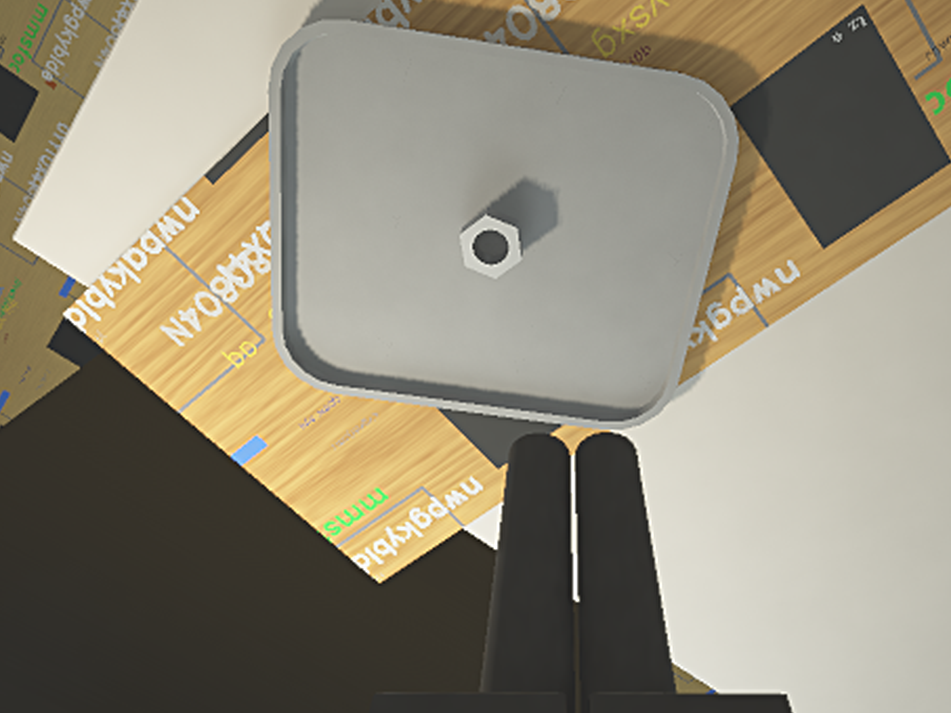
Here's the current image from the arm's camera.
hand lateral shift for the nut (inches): 1.8 left
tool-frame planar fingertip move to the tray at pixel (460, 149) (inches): 2.3 left, 0.4 up
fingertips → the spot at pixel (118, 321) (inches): 15.5
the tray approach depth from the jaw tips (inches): 10.5
